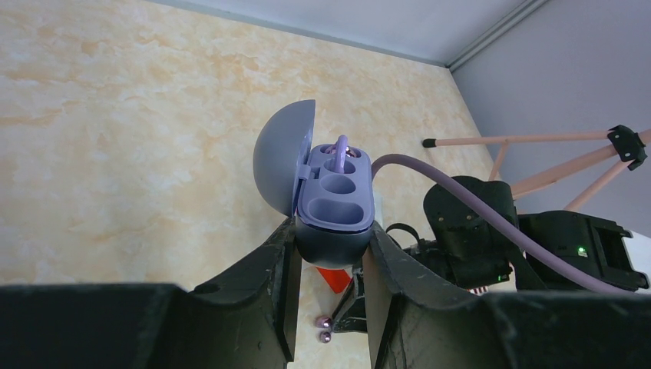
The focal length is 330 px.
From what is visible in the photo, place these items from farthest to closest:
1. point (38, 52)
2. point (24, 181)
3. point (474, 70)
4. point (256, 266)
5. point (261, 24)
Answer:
point (474, 70), point (261, 24), point (38, 52), point (24, 181), point (256, 266)

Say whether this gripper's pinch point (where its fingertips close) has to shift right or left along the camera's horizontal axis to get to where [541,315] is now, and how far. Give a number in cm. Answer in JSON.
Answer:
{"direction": "right", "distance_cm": 2.1}

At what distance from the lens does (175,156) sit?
1.250ft

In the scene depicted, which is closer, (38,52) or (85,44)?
(38,52)

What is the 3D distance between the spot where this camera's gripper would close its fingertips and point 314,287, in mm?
293

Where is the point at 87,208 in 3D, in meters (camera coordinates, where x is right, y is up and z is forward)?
(-0.231, -0.023, 0.312)

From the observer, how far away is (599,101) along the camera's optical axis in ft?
2.403

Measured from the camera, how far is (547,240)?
0.289 meters

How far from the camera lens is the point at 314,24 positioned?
0.639 metres

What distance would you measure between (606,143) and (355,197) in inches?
33.37

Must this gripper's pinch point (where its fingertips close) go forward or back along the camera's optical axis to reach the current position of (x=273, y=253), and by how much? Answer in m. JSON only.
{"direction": "back", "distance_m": 0.050}

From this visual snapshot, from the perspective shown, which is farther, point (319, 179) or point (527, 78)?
point (527, 78)

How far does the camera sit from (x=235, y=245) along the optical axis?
0.381 metres

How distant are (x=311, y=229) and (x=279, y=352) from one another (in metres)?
0.041

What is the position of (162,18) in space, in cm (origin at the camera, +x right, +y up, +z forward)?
(-22.8, 22.4, 44.4)

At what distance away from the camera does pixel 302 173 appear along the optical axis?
0.413 feet

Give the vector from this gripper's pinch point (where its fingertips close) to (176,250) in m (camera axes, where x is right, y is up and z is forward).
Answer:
(-0.160, -0.050, 0.193)

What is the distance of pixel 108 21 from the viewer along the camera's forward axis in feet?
1.304

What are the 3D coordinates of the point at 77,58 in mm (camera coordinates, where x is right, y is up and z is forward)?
(-278, 138, 359)

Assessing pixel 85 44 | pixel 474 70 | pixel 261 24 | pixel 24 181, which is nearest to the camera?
pixel 24 181

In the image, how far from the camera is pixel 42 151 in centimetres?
30.8

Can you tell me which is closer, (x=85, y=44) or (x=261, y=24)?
(x=85, y=44)

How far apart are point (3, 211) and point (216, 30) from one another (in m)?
0.347

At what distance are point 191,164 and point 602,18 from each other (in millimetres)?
892

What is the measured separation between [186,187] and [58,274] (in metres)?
0.138

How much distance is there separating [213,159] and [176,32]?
0.193 m

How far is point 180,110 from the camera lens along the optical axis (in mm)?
406
